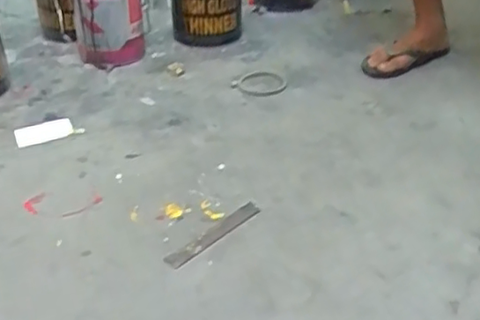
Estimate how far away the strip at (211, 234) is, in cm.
93.9
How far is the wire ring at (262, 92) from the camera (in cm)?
139.2
